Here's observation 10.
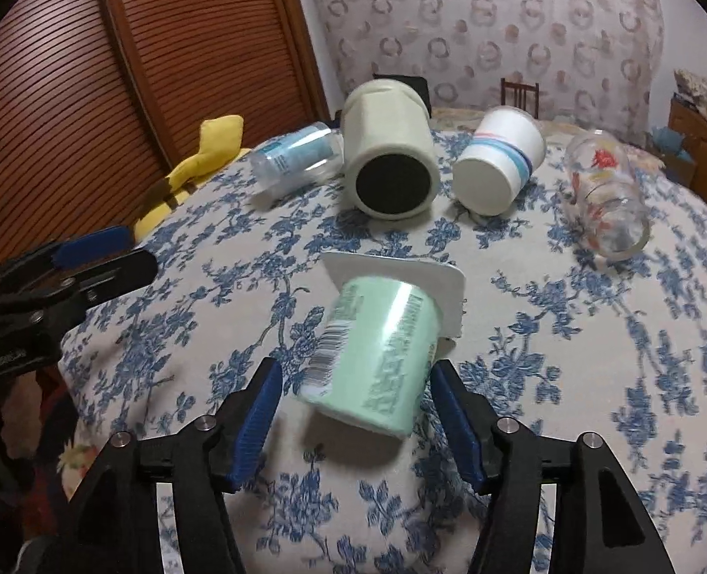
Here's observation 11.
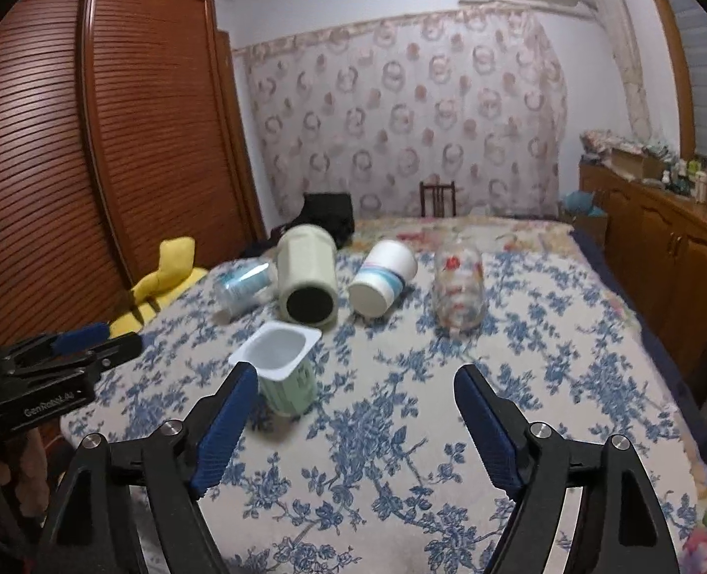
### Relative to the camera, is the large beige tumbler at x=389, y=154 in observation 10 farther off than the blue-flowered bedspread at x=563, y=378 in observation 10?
yes

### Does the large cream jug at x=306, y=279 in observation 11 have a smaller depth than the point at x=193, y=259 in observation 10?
no

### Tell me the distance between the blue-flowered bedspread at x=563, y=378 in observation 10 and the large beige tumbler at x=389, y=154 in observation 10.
0.168 metres

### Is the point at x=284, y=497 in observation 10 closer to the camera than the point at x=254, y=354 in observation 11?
yes

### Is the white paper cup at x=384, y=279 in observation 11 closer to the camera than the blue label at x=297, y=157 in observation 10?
no

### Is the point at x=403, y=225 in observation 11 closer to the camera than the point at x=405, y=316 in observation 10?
no

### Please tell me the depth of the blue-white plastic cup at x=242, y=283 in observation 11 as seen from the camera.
0.391 metres

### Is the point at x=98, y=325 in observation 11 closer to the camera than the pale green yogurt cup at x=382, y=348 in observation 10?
no

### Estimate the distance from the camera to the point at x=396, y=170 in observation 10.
0.195 metres

